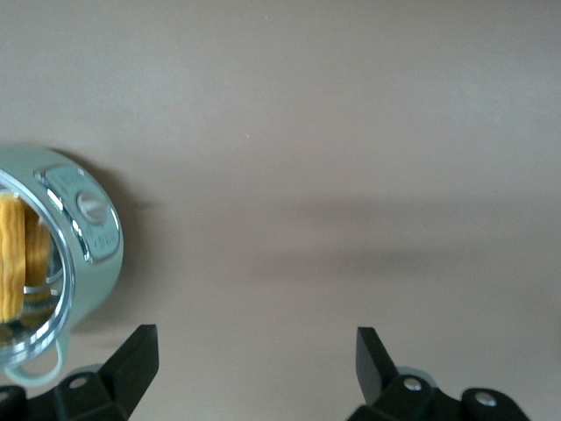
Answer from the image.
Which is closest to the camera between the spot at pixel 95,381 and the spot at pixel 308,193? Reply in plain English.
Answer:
Comparing the spot at pixel 95,381 with the spot at pixel 308,193, the nearer to the camera is the spot at pixel 95,381.
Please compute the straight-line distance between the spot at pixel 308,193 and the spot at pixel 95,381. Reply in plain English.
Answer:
The spot at pixel 95,381 lies at a distance from the spot at pixel 308,193 of about 15.0 in.
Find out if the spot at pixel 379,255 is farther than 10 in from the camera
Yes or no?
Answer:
yes
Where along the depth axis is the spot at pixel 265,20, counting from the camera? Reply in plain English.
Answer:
From the viewpoint of this photo, the spot at pixel 265,20 is 16.7 in away.
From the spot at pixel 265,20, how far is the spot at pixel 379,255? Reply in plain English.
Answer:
Measured point to point, the spot at pixel 265,20 and the spot at pixel 379,255 are 13.8 in apart.
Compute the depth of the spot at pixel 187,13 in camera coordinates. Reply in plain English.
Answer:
From the lens, the spot at pixel 187,13 is about 16.5 in away.
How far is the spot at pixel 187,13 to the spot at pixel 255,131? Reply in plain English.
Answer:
From the spot at pixel 187,13 to the spot at pixel 255,131 it is 6.5 in.
